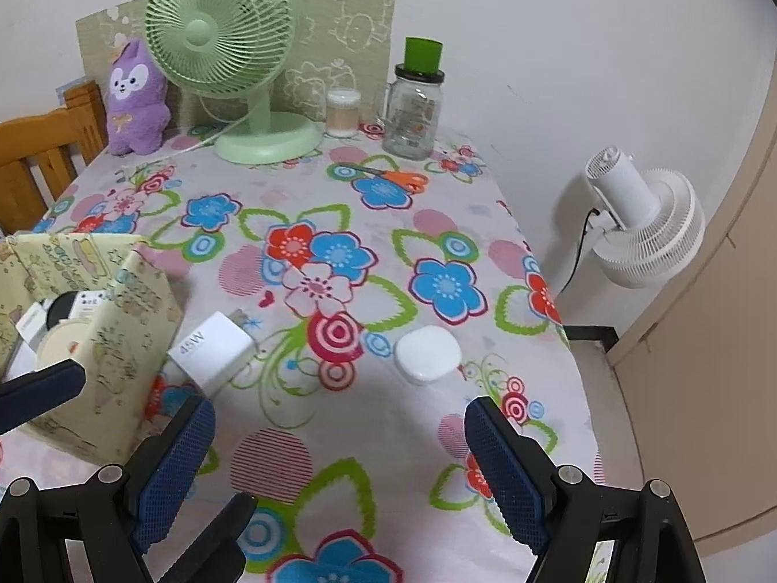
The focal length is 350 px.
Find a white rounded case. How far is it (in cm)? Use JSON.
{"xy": [428, 355], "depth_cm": 26.9}
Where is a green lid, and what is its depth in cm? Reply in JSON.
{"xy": [423, 56], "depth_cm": 38.0}
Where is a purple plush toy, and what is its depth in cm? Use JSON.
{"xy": [135, 96], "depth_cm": 44.1}
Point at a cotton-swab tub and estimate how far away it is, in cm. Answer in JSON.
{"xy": [343, 114], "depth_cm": 50.9}
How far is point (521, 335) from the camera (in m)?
0.305
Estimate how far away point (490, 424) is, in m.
0.093
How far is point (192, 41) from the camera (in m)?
0.296
